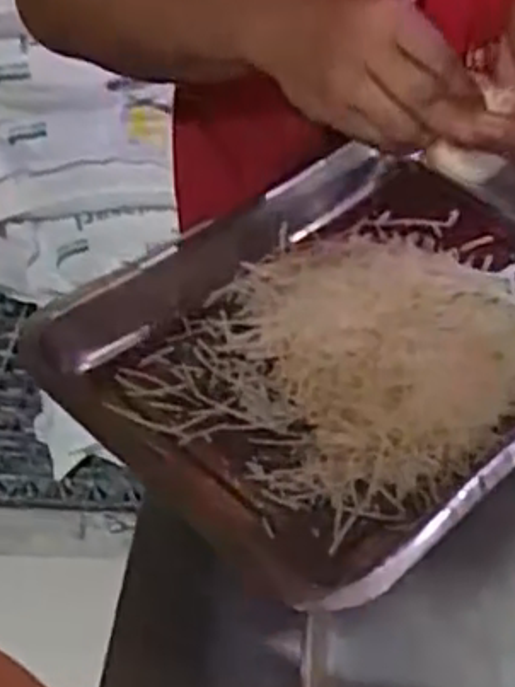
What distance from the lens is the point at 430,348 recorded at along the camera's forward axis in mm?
551

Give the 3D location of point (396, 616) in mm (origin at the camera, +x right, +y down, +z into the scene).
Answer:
(70, 137, 487)

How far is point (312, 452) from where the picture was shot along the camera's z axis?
0.530 metres

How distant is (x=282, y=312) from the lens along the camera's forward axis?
1.967ft

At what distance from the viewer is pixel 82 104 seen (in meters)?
1.653

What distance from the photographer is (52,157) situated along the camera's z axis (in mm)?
1742

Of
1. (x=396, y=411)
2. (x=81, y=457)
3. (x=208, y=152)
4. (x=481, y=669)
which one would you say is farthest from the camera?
(x=81, y=457)

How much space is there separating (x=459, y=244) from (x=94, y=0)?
293 mm

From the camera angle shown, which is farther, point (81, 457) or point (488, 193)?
point (81, 457)

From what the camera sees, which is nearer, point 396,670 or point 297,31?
point 396,670

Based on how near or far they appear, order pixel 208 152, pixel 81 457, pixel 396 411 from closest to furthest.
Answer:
pixel 396 411, pixel 208 152, pixel 81 457

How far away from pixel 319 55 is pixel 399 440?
0.687 feet

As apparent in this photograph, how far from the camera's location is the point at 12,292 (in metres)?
1.972

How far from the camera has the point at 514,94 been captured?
46.4cm

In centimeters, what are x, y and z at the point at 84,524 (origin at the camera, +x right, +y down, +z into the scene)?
(-28.8, 30.0, 163.1)

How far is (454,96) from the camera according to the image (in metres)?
0.524

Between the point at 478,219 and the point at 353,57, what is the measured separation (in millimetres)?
174

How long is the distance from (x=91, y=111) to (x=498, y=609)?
133.5 centimetres

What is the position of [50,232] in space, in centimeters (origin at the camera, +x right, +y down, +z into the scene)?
(-38.6, -20.5, 188.3)

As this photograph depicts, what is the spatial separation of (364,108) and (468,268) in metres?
0.138

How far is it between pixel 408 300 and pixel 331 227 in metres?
0.101

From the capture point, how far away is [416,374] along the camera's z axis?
20.92 inches

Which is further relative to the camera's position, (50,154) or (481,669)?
(50,154)
